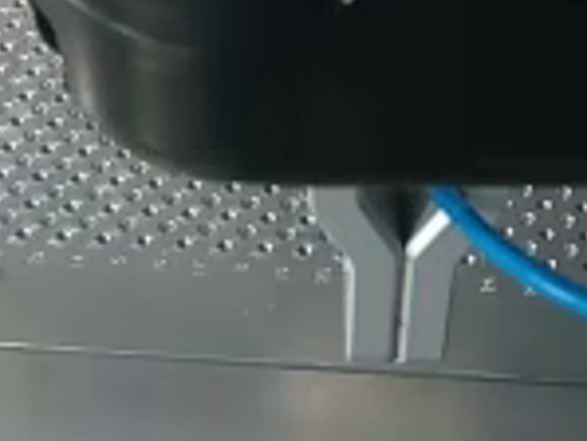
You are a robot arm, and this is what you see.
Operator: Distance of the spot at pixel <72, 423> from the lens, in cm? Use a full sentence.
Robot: The estimated depth of the spot at pixel <72, 423> from the camera is 51.7 centimetres.
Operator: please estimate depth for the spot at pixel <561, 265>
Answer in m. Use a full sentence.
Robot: The camera sees the spot at pixel <561, 265> at a depth of 0.582 metres.
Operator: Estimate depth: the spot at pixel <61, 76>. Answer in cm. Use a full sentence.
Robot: The distance from the camera to the spot at pixel <61, 76> is 67.3 centimetres.
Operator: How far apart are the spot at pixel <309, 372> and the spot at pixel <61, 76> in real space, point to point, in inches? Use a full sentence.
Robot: A straight line from the spot at pixel <309, 372> to the spot at pixel <61, 76> would be 9.6 inches long.
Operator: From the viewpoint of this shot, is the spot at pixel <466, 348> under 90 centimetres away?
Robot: yes
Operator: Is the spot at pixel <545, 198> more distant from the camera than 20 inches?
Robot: yes
